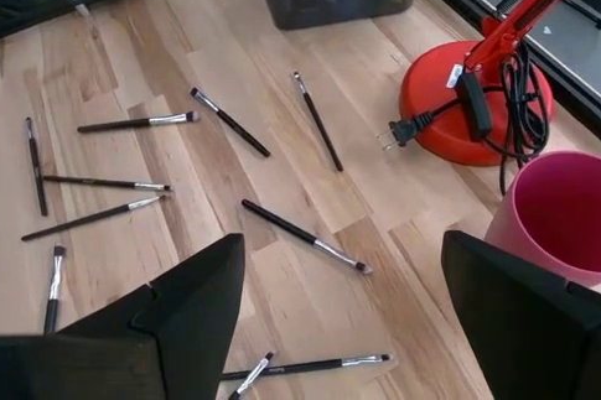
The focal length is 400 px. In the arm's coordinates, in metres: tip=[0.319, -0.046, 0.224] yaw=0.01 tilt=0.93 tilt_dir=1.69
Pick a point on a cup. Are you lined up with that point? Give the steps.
Cup: at (575, 222)
Going straight down, the gripper lands at: (369, 363)
Error right in the picture ≈ 0.145 m
Error up in the picture ≈ 0.076 m
Picture right, in the arm's axes = (cos(yaw), sin(yaw)) = (cos(0.01), sin(0.01)) = (1.000, 0.010)
Picture up, in the arm's axes = (-sin(yaw), cos(yaw)) = (-0.010, 1.000)
Move = error right × picture right + error up × picture up = 0.145 × (1.000, 0.010) + 0.076 × (-0.010, 1.000) = (0.144, 0.077) m
Goal = tip + move = (0.319, -0.046) + (0.144, 0.077) = (0.463, 0.031) m
Length of the move = √(0.144² + 0.077²) = 0.163 m
Lined up (within 0.02 m)? 0.163 ≥ 0.02, so no
